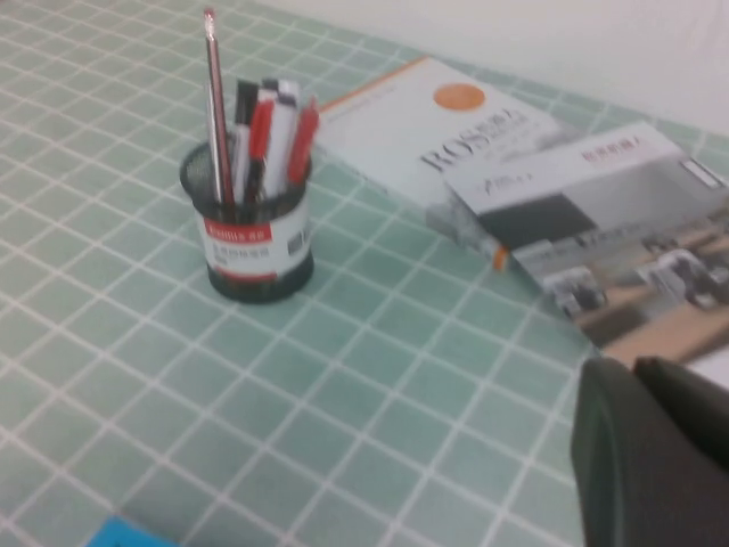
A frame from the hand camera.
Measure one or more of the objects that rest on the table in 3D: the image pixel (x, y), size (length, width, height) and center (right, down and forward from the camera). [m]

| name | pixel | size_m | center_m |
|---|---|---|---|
| black mesh pen holder | [260, 252] | [0.085, 0.053, 0.098] | [-0.086, -0.027, 0.506] |

